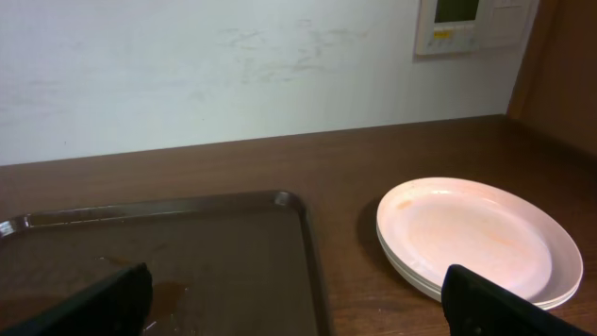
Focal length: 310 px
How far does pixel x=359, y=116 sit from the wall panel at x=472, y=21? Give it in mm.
270 millimeters.
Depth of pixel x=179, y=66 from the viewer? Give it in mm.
542 millimeters.
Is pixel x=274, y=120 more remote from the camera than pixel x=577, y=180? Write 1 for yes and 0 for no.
1
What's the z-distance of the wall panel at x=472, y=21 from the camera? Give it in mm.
571 millimeters.
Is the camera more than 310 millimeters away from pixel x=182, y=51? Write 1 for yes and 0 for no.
1
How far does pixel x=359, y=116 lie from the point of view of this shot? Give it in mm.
643 millimeters.
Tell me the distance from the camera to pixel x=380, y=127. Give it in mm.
649 millimeters.
